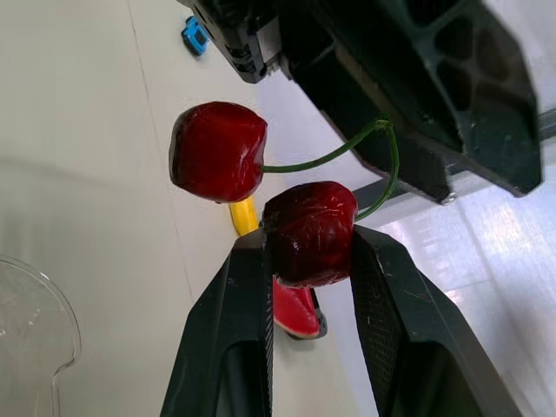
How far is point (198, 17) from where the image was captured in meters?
0.103

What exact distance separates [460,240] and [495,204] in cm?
10.2

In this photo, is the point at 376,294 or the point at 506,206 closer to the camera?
the point at 376,294

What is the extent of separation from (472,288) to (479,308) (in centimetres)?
4.1

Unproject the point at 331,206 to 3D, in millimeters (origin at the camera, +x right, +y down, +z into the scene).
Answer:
(15, 0, 95)

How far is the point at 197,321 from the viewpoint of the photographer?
0.064m

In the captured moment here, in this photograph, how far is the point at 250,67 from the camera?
0.334 ft

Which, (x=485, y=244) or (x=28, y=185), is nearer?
(x=28, y=185)

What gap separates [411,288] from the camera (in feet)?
0.213

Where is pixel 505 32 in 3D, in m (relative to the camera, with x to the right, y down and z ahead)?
(0.044, -0.034, 0.065)

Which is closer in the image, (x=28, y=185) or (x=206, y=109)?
(x=206, y=109)

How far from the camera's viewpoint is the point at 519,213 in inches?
27.10

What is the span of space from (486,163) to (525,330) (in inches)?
30.49

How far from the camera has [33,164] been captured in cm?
24.4

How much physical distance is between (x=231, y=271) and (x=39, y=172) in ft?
0.790

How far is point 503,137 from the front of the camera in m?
0.065

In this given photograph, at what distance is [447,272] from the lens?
0.724m

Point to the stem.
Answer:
(338, 155)
